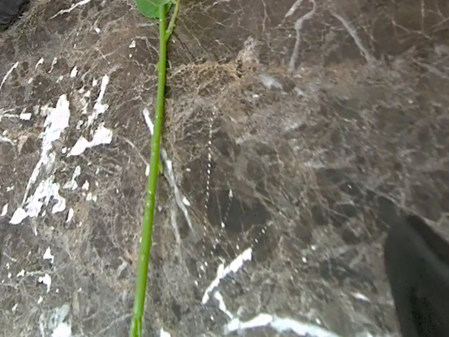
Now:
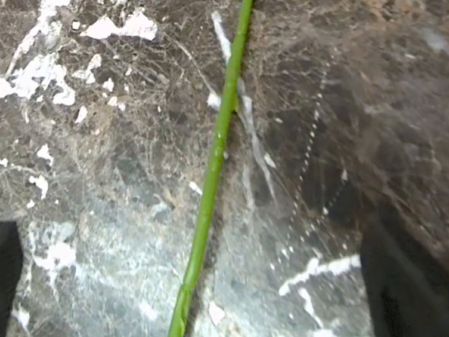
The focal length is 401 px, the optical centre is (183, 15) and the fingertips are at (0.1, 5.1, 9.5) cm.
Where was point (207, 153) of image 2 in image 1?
[147, 210]
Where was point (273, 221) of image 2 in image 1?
[193, 247]
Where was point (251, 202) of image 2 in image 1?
[178, 237]
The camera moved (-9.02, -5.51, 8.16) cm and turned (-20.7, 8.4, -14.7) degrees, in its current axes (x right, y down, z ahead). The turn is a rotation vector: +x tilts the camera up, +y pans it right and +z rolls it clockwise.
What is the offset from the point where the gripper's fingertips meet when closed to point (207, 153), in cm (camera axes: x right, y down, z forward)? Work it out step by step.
Match in image 1: (147, 210)
Lens distortion: small
With the camera's turn undone = (147, 210) rotated by (20.7, -8.4, 14.7) degrees = (65, 35)
Shift in x = 65 - 207 = -142 px
Pixels from centre = 65 - 183 = -118 px
Depth = (focal length * move right - pixels from centre * move ahead) / shift = (401 * (-9.02) - (-118) * 8.16) / (-142) = (-3617.02 - (-962.88)) / (-142) = -2654.14 / (-142) = 18.7 cm
Right of the camera ≈ 1.1 cm
Down from the camera ≈ 6.0 cm
From the fingertips = (right, down, depth) - fingertips = (1.1, 6.0, 18.7) - (0.1, 5.1, 9.5) = (1.0, 0.9, 9.2) cm
Would the fingertips close on that exact spot? no
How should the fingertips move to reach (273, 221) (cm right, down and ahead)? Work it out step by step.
Match in image 1: (193, 247)
Lens distortion: small
With the camera's turn undone = (193, 247) rotated by (20.7, -8.4, 14.7) degrees = (101, 73)
Shift in x = 101 - 273 = -172 px
Pixels from centre = 101 - 183 = -82 px
Depth = (focal length * move right - pixels from centre * move ahead) / shift = (401 * (-9.02) - (-82) * 8.16) / (-172) = (-3617.02 - (-669.12)) / (-172) = -2947.9 / (-172) = 17.1 cm
Right of the camera ≈ 3.9 cm
Down from the camera ≈ 8.3 cm
From the fingertips = (right, down, depth) - fingertips = (3.9, 8.3, 17.1) - (0.1, 5.1, 9.5) = (3.8, 3.2, 7.6) cm
Would the fingertips close on that exact spot? no
